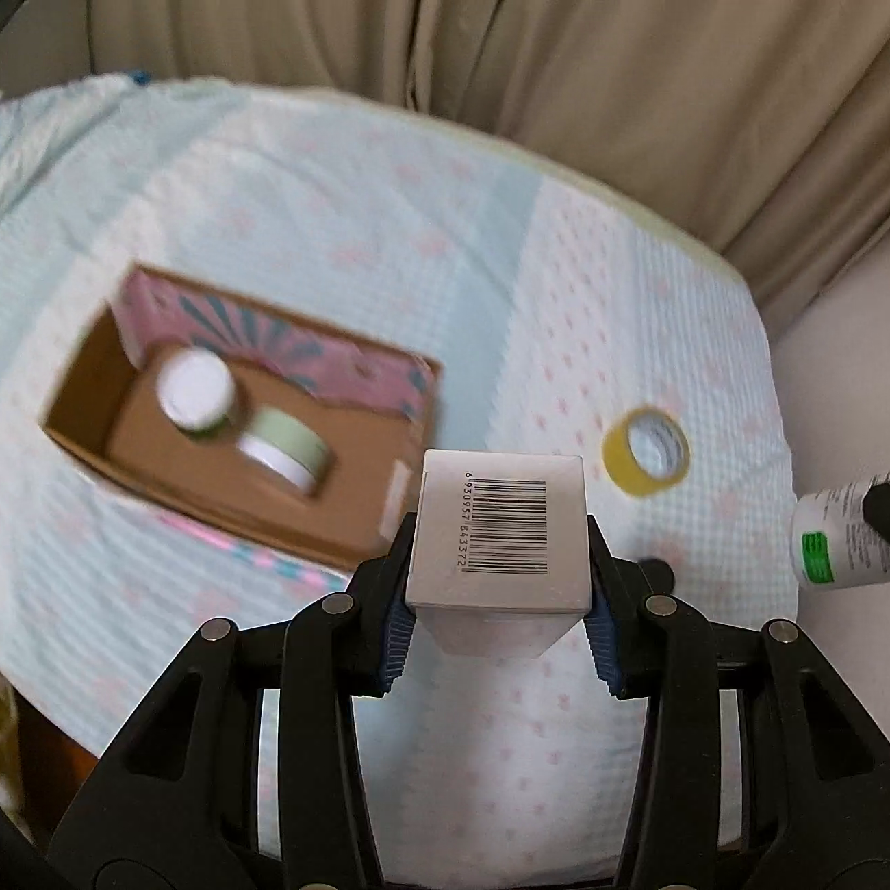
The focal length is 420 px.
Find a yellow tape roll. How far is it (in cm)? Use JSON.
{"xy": [646, 452], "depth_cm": 40.1}
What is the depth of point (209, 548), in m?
0.236
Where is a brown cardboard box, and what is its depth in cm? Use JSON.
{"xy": [342, 508], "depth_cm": 29.5}
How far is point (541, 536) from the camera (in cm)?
9.6
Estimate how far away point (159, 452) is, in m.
0.254
